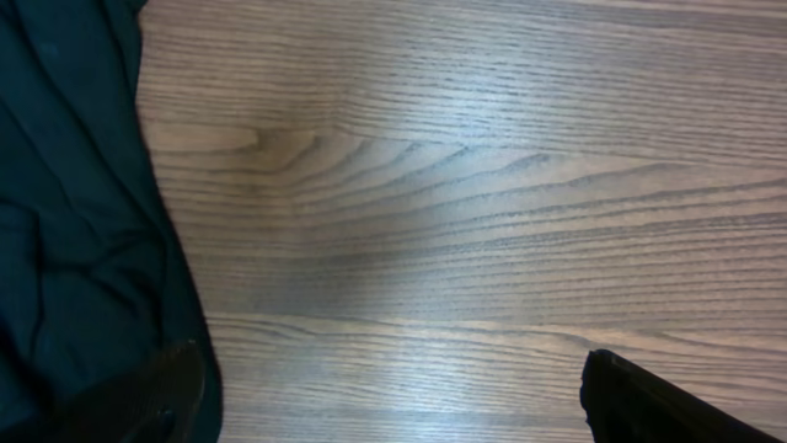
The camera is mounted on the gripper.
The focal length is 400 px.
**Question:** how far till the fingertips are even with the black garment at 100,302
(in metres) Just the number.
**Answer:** 0.135

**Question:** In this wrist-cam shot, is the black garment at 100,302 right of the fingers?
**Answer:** nope

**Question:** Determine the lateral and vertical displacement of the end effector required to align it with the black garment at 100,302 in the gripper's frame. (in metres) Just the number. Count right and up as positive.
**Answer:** [-0.189, -0.086]

